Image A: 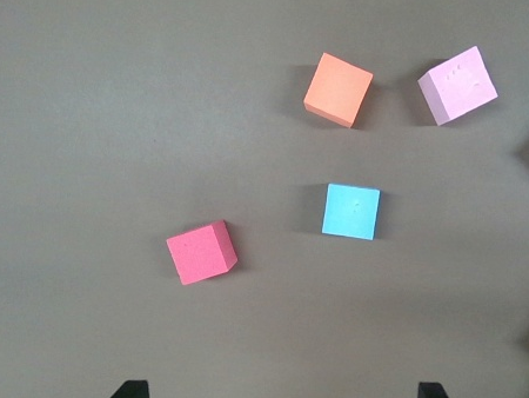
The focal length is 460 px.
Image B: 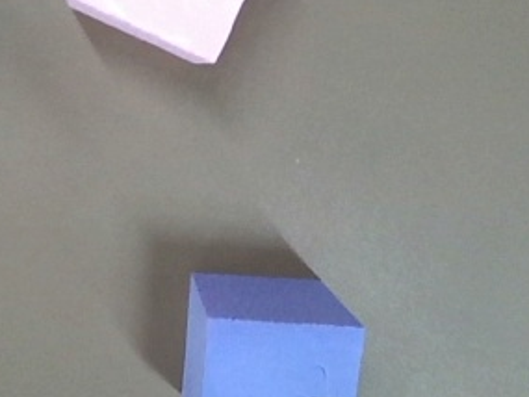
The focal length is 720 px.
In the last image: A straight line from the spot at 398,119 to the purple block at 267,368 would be 12.6 cm long.
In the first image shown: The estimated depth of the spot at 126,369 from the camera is 64.6 cm.
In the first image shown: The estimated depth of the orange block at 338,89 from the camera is 52.7 cm.
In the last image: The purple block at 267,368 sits 27.5 cm from the camera.
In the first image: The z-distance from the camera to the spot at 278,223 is 60.6 cm.
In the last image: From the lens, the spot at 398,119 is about 33.0 cm away.
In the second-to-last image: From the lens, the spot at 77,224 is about 63.9 cm away.
